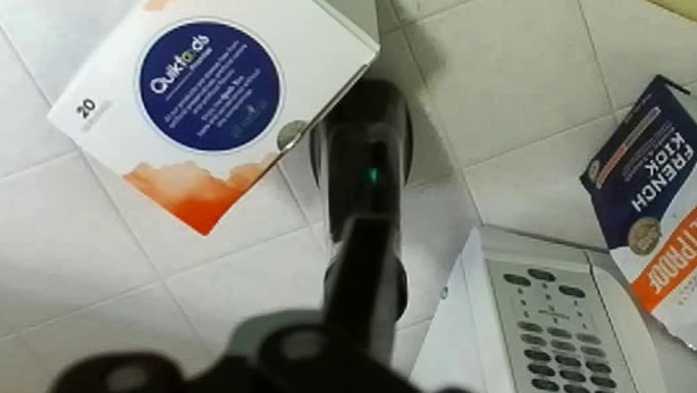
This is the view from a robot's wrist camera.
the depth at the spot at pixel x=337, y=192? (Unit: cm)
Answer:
Around 50.6 centimeters.
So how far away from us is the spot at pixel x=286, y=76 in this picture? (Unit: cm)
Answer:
44.8 centimeters from the camera.
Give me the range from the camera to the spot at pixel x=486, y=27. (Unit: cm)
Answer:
The spot at pixel x=486, y=27 sits about 57.2 centimeters away.
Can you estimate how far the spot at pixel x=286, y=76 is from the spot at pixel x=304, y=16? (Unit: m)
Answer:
Straight line: 0.030 meters.
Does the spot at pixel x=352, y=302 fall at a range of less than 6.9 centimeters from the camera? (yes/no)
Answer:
No.
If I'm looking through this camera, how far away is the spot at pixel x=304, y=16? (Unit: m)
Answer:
Depth: 0.434 meters.
